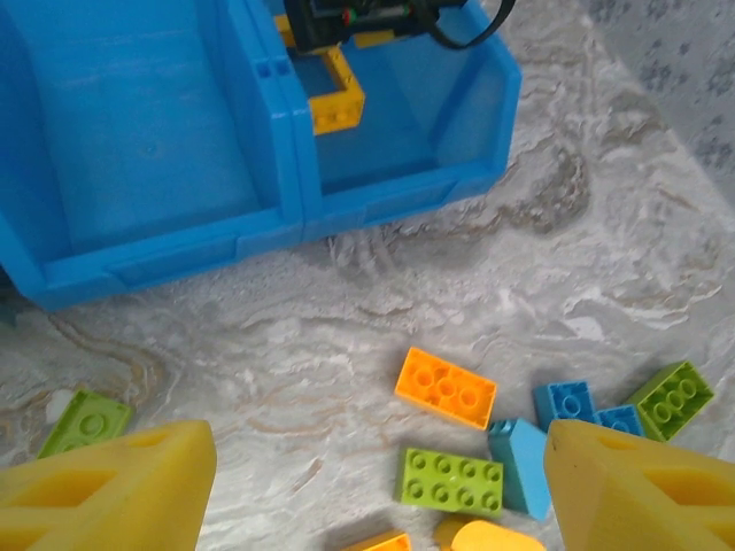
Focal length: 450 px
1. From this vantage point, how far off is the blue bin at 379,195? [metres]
approximately 0.292 m
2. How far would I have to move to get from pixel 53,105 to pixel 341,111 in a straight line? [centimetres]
approximately 20.9 cm
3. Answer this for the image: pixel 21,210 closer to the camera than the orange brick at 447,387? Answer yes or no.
yes
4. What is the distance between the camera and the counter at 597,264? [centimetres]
approximately 38.1 cm
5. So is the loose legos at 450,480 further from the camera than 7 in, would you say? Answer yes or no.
yes
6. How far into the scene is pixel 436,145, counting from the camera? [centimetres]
approximately 36.8 cm
